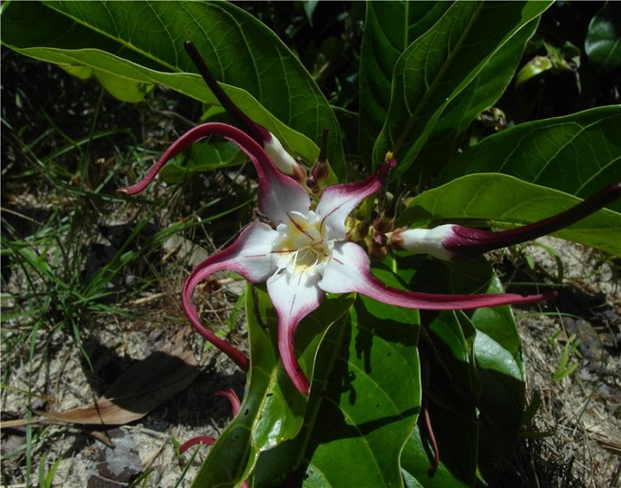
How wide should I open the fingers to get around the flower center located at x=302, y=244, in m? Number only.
0.024

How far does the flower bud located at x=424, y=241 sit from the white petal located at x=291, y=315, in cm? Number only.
6.3

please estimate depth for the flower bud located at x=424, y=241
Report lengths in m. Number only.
0.404

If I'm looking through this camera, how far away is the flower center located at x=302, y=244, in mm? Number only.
425

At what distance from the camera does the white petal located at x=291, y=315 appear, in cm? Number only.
38.8

